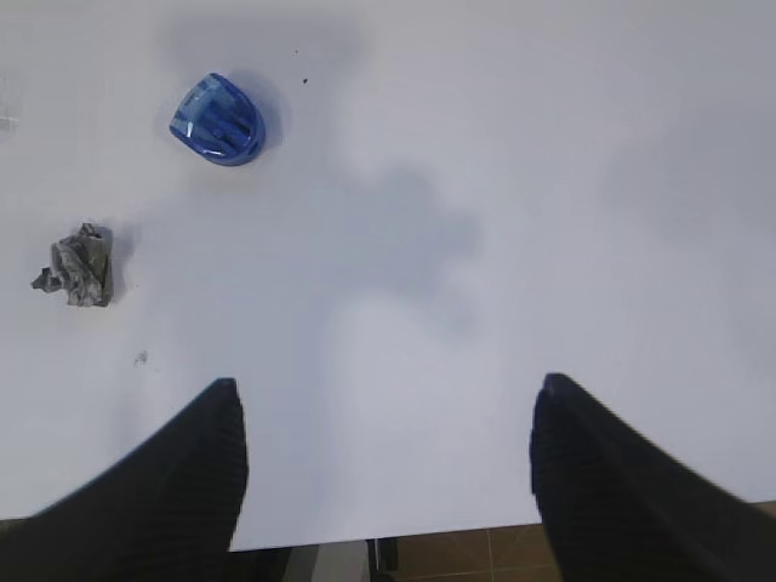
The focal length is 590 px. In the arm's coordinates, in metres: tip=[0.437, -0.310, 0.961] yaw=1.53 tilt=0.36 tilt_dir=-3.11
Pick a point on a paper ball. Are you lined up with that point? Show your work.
Paper ball: at (79, 264)
Where the gripper would land: (388, 296)
Offset right in the picture ≈ -0.142 m
Offset up in the picture ≈ 0.017 m
Picture right, in the arm's axes = (cos(yaw), sin(yaw)) = (cos(1.53), sin(1.53)) = (0.041, 0.999)
Picture up, in the arm's axes = (-sin(yaw), cos(yaw)) = (-0.999, 0.041)
Move = offset right × picture right + offset up × picture up = -0.142 × (0.041, 0.999) + 0.017 × (-0.999, 0.041) = (-0.023, -0.141) m
Goal = tip + move = (0.437, -0.310) + (-0.023, -0.141) = (0.414, -0.451) m
Distance to move = √((-0.023)² + (-0.141)²) = 0.143 m
Lined up (within 0.02 m)? 0.143 ≥ 0.02, so no
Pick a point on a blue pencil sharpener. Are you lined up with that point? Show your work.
Blue pencil sharpener: at (220, 119)
Where the gripper would land: (388, 296)
Offset right in the picture ≈ -0.079 m
Offset up in the picture ≈ 0.085 m
Picture right, in the arm's axes = (cos(yaw), sin(yaw)) = (cos(1.53), sin(1.53)) = (0.041, 0.999)
Picture up, in the arm's axes = (-sin(yaw), cos(yaw)) = (-0.999, 0.041)
Move = offset right × picture right + offset up × picture up = -0.079 × (0.041, 0.999) + 0.085 × (-0.999, 0.041) = (-0.088, -0.075) m
Goal = tip + move = (0.437, -0.310) + (-0.088, -0.075) = (0.349, -0.385) m
Distance to move = √((-0.088)² + (-0.075)²) = 0.116 m
Lined up (within 0.02 m)? 0.116 ≥ 0.02, so no
